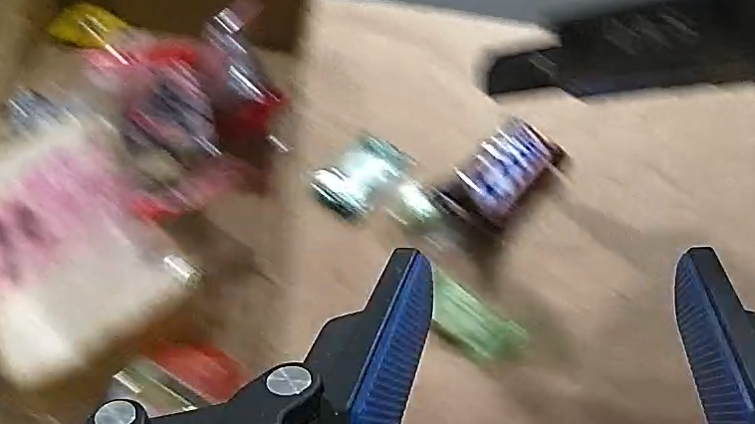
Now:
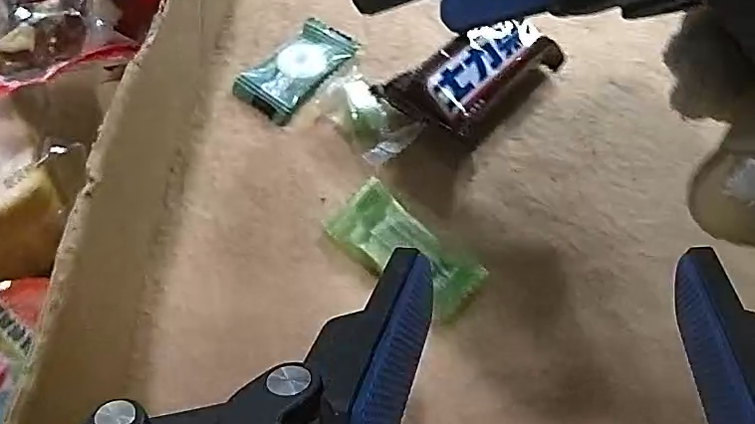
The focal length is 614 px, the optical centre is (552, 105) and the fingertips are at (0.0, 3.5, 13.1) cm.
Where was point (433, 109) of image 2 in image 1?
[473, 207]
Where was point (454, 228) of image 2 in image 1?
[497, 299]
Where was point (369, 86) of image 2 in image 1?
[419, 189]
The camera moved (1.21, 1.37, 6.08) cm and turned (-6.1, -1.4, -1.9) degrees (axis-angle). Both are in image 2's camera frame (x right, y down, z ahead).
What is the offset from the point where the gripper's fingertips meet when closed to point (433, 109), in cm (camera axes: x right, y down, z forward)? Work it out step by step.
In image 1: (473, 207)
Lens distortion: small
Without the rotation = (473, 207) rotated by (6.1, 1.4, 1.9) degrees = (487, 138)
Disparity in x = 487 - 433 = 54 px
Pixels from centre = 487 - 552 = -65 px
Depth = (focal length * move right - pixels from centre * move ahead) / disparity = (614 * 1.21 - (-65) * 6.08) / 54 = (742.94 - (-395.2)) / 54 = 1138.14 / 54 = 21.1 cm
Right of the camera = (x - centre x) * depth / focal length = (433 - 552) * 21.1 / 614 = -4.1 cm
Down from the camera = (y - centre y) * depth / focal length = (109 - 105) * 21.1 / 614 = 0.1 cm
Offset = (right, down, depth) - fingertips = (-4.1, 0.1, 21.1) - (0.0, 3.5, 13.1) = (-4.1, -3.4, 8.0) cm
Between the fingers? no
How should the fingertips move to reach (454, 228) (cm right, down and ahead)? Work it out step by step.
In image 1: (497, 299)
Lens distortion: small
Without the rotation = (497, 299) rotated by (6.1, 1.4, 1.9) degrees = (508, 227)
Disparity in x = 508 - 454 = 54 px
Pixels from centre = 508 - 552 = -44 px
Depth = (focal length * move right - pixels from centre * move ahead) / disparity = (614 * 1.21 - (-44) * 6.08) / 54 = (742.94 - (-267.52)) / 54 = 1010.46 / 54 = 18.7 cm
Right of the camera = (x - centre x) * depth / focal length = (454 - 552) * 18.7 / 614 = -3.0 cm
Down from the camera = (y - centre y) * depth / focal length = (228 - 105) * 18.7 / 614 = 3.7 cm
Offset = (right, down, depth) - fingertips = (-3.0, 3.7, 18.7) - (0.0, 3.5, 13.1) = (-3.0, 0.2, 5.6) cm
Between the fingers? no
